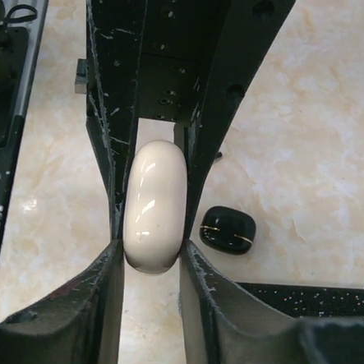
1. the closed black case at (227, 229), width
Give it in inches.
~2.1in
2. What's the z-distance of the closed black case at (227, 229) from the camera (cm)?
~34.5cm
